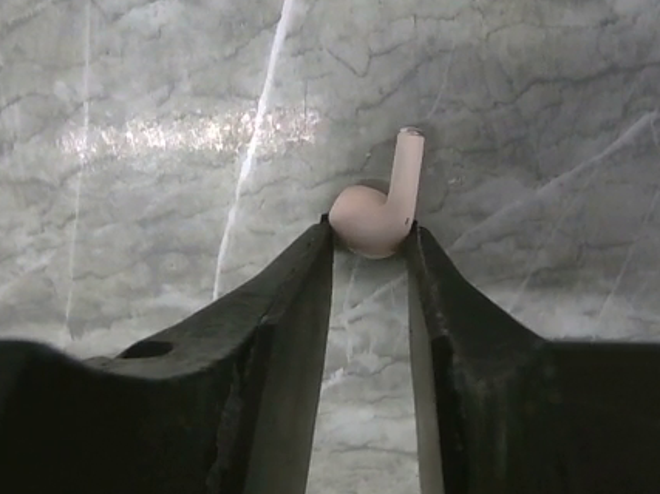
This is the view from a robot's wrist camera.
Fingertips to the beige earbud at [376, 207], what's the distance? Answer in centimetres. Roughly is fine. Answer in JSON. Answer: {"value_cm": 1}
